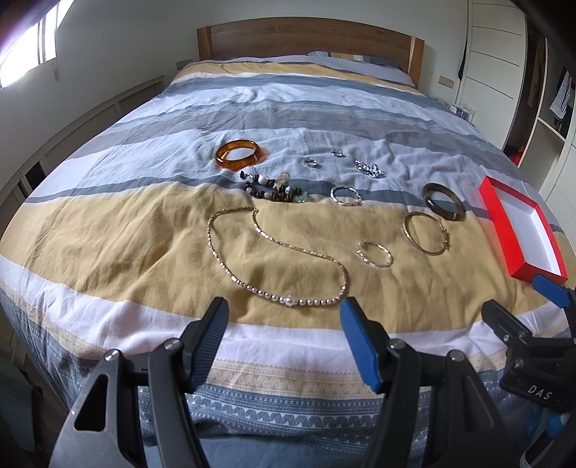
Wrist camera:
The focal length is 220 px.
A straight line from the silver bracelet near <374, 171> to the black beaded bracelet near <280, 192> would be 6.4 inches long.
